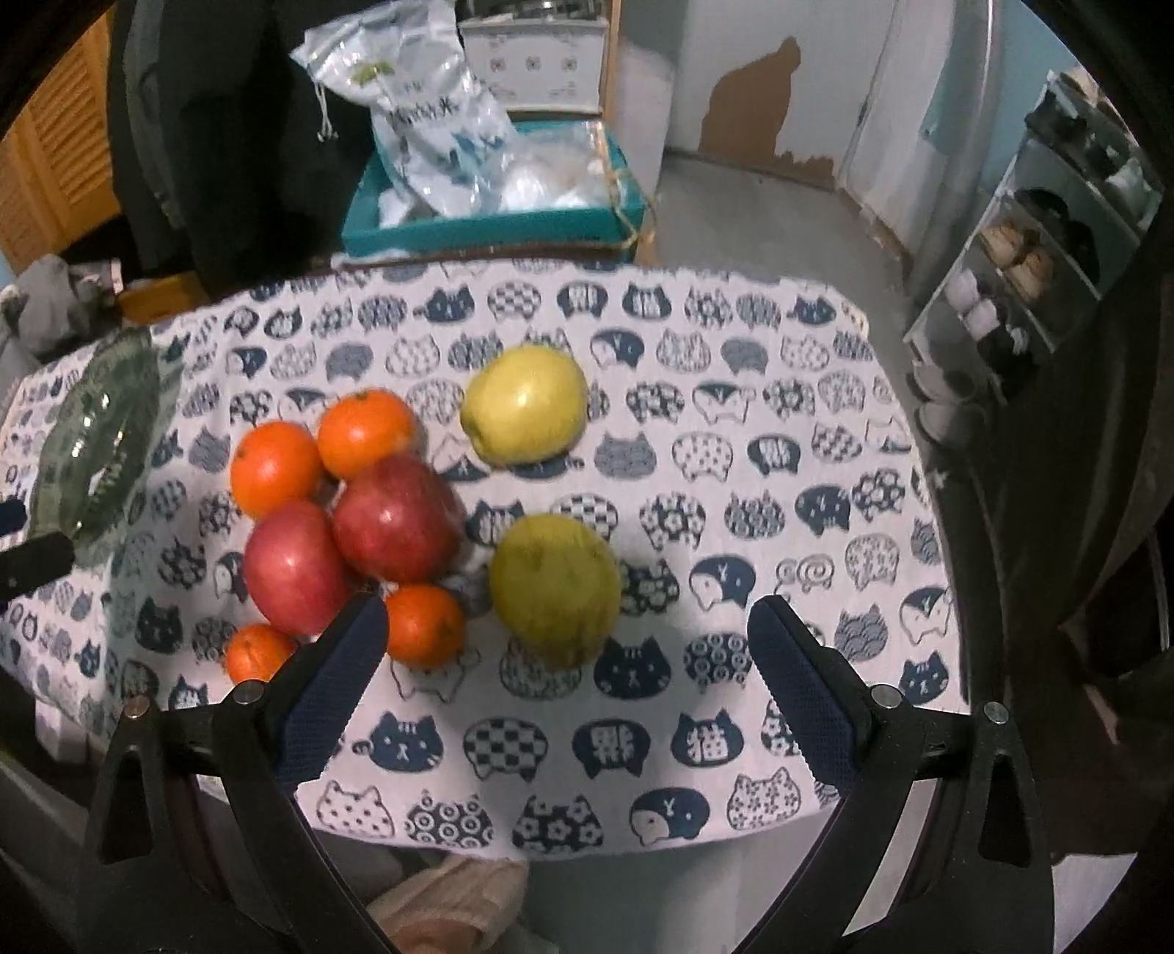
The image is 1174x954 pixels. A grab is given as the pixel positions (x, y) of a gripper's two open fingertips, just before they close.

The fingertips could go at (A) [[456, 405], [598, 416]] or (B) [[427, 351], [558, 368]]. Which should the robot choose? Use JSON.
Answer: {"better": "A", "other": "finger_hits_object"}

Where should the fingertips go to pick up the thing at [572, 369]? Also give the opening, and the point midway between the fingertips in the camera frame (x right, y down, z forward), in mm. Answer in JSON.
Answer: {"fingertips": [[453, 420], [597, 401]], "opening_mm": 90, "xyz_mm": [-26, -39, 276]}

